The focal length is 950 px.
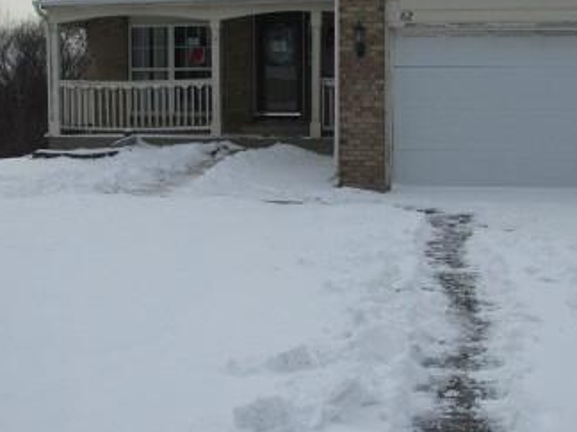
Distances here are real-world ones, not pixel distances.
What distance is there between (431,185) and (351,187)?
1.07 metres

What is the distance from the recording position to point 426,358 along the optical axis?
5.41 m

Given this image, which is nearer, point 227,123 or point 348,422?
point 348,422

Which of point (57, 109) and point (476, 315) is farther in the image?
point (57, 109)

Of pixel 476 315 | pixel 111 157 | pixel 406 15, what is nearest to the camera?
pixel 476 315

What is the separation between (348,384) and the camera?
186 inches

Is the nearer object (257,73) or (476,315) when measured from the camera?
(476,315)

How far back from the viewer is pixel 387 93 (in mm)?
12454

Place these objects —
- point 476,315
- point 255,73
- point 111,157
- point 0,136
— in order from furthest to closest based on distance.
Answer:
1. point 0,136
2. point 255,73
3. point 111,157
4. point 476,315

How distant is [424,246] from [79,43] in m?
37.7

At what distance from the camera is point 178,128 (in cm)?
1725

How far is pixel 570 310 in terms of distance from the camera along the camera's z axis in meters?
6.34

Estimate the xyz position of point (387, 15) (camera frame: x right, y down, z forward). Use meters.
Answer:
(1.31, -2.66, 12.34)

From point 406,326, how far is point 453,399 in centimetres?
121

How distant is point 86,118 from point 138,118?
951mm

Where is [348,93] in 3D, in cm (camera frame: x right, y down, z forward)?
(79, -164, 1253)

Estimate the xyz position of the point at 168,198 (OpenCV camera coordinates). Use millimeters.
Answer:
(-1468, -221, 11640)

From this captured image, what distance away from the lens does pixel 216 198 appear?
38.8 ft

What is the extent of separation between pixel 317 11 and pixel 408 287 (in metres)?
9.89

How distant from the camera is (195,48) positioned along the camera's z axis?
19.0 meters

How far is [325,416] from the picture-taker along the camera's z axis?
440 cm

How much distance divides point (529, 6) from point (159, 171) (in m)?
5.76

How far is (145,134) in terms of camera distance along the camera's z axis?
677 inches
